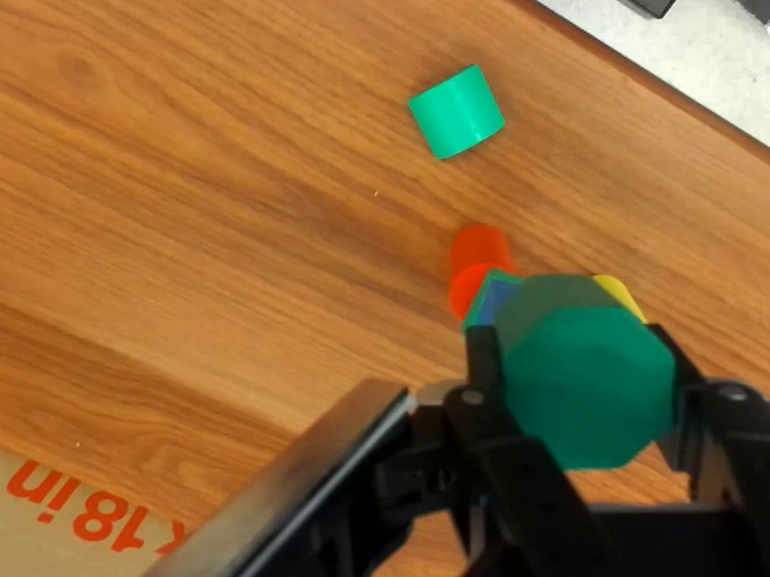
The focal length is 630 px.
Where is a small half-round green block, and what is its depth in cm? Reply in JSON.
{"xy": [456, 111], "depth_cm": 27.9}
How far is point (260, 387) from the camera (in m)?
0.36
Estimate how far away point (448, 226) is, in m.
0.32
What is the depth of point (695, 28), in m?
1.02
